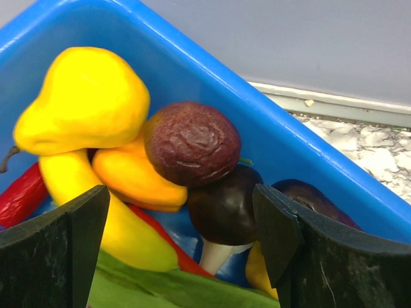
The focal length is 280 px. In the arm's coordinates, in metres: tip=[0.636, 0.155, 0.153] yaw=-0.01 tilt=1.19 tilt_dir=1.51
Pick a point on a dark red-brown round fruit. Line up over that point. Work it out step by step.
Dark red-brown round fruit: at (192, 142)
Going straight down, the gripper lands at: (172, 206)
Offset right in the image ≈ 0.007 m
Offset up in the image ≈ 0.028 m
Image right, in the arm's axes = (cos(yaw), sin(yaw)) = (cos(-0.01), sin(-0.01)) = (1.000, -0.010)
Image up, in the arm's axes = (-sin(yaw), cos(yaw)) = (0.010, 1.000)
Move = offset right * image right + offset up * image up = 0.007 * (1.000, -0.010) + 0.028 * (0.010, 1.000) = (0.007, 0.028) m
New position = tip + move = (0.636, 0.155) + (0.007, 0.028) = (0.643, 0.183) m
Length of the move = sqrt(0.007^2 + 0.028^2) = 0.029 m
Lined up already (within 0.02 m)? 0.029 >= 0.02, so no
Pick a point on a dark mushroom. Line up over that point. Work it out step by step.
Dark mushroom: at (224, 208)
Going straight down, the gripper lands at: (172, 206)
Offset right in the image ≈ 0.035 m
Offset up in the image ≈ -0.005 m
Image right, in the arm's axes = (cos(yaw), sin(yaw)) = (cos(-0.01), sin(-0.01)) = (1.000, -0.010)
Image up, in the arm's axes = (-sin(yaw), cos(yaw)) = (0.010, 1.000)
Move = offset right * image right + offset up * image up = 0.035 * (1.000, -0.010) + (-0.005) * (0.010, 1.000) = (0.035, -0.005) m
New position = tip + move = (0.636, 0.155) + (0.035, -0.005) = (0.671, 0.150) m
Length of the move = sqrt(0.035^2 + (-0.005)^2) = 0.035 m
Lined up already (within 0.02 m)? 0.035 >= 0.02, so no
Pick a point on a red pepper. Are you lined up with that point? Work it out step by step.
Red pepper: at (19, 196)
Going straight down, the gripper lands at: (172, 206)
Offset right in the image ≈ -0.121 m
Offset up in the image ≈ 0.009 m
Image right, in the arm's axes = (cos(yaw), sin(yaw)) = (cos(-0.01), sin(-0.01)) = (1.000, -0.010)
Image up, in the arm's axes = (-sin(yaw), cos(yaw)) = (0.010, 1.000)
Move = offset right * image right + offset up * image up = -0.121 * (1.000, -0.010) + 0.009 * (0.010, 1.000) = (-0.121, 0.010) m
New position = tip + move = (0.636, 0.155) + (-0.121, 0.010) = (0.515, 0.165) m
Length of the move = sqrt((-0.121)^2 + 0.010^2) = 0.121 m
Lined up (within 0.02 m)? 0.121 >= 0.02, so no
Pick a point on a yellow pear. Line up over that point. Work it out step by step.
Yellow pear: at (83, 102)
Going straight down, the gripper lands at: (172, 206)
Offset right in the image ≈ -0.058 m
Offset up in the image ≈ 0.051 m
Image right, in the arm's axes = (cos(yaw), sin(yaw)) = (cos(-0.01), sin(-0.01)) = (1.000, -0.010)
Image up, in the arm's axes = (-sin(yaw), cos(yaw)) = (0.010, 1.000)
Move = offset right * image right + offset up * image up = -0.058 * (1.000, -0.010) + 0.051 * (0.010, 1.000) = (-0.057, 0.052) m
New position = tip + move = (0.636, 0.155) + (-0.057, 0.052) = (0.579, 0.207) m
Length of the move = sqrt((-0.057)^2 + 0.052^2) = 0.077 m
Lined up already (within 0.02 m)? 0.077 >= 0.02, so no
